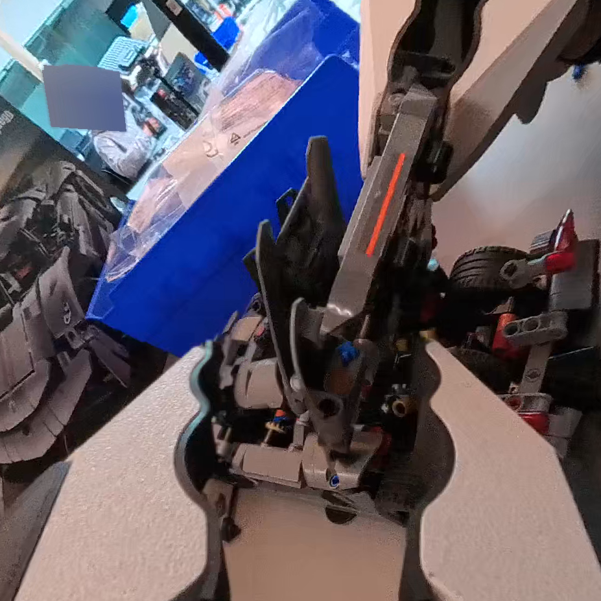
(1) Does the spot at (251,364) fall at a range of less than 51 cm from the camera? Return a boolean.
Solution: True
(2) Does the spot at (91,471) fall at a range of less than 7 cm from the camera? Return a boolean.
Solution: False
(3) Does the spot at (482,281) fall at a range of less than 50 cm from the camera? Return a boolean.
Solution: True
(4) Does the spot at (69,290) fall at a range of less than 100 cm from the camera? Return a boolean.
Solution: True
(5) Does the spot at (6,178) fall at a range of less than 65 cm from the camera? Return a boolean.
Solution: True
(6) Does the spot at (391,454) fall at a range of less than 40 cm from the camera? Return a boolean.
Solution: True
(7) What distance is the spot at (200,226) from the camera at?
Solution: About 40.6 cm.
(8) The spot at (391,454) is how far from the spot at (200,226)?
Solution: About 26.3 cm.
